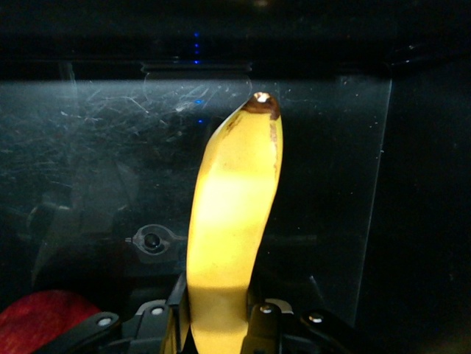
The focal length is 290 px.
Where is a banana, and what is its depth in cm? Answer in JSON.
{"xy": [241, 164], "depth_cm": 12.5}
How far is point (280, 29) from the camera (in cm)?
13.3
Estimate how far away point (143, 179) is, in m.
0.17
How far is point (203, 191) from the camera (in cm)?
12.9
